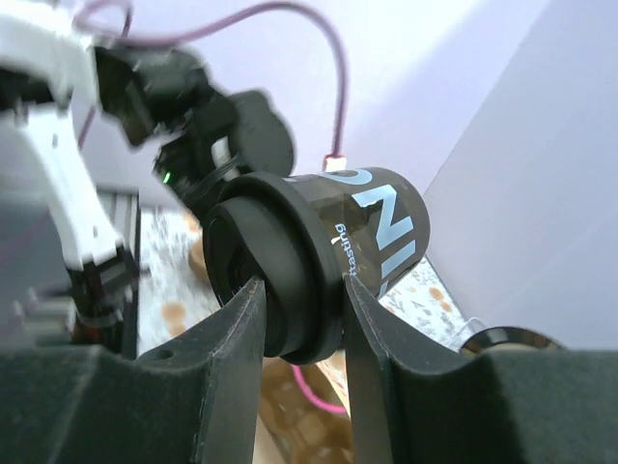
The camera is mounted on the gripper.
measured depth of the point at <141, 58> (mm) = 280
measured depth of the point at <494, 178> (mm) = 867
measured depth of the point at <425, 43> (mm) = 755
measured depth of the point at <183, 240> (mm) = 781
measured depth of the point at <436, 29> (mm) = 743
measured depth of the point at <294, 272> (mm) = 139
